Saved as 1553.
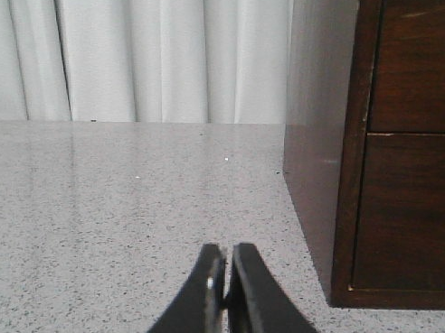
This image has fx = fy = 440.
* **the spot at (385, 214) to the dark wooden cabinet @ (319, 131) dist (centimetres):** 8.2
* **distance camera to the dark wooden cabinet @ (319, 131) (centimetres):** 32.1
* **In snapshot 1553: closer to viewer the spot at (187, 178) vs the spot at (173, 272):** spot at (173, 272)
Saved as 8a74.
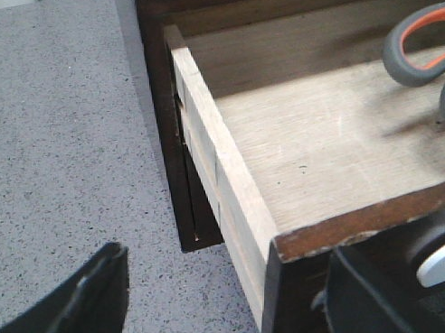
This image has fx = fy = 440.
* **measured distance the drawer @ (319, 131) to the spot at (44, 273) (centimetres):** 23.0
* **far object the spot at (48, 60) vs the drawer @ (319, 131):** spot at (48, 60)
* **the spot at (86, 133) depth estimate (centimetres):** 45.0
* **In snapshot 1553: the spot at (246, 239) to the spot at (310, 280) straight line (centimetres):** 7.2
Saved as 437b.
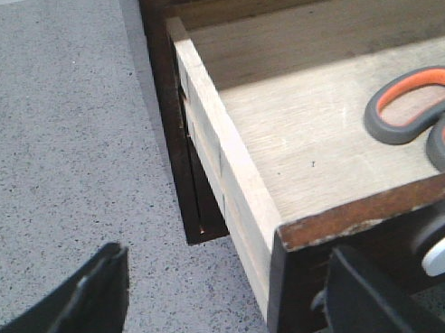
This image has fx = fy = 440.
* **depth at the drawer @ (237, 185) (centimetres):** 17.3
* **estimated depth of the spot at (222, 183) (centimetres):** 20.3
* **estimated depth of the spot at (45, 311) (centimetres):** 7.9
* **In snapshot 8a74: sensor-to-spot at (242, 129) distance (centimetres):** 26.6
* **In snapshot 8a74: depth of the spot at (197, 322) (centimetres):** 31.2
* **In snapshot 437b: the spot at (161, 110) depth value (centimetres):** 24.9
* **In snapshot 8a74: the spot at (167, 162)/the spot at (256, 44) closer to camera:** spot at (167, 162)
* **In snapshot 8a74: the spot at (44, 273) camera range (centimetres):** 34.3
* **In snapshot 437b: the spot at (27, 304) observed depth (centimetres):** 32.7
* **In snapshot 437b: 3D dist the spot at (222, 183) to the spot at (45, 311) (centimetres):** 12.9
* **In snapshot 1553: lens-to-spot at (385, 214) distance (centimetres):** 26.5
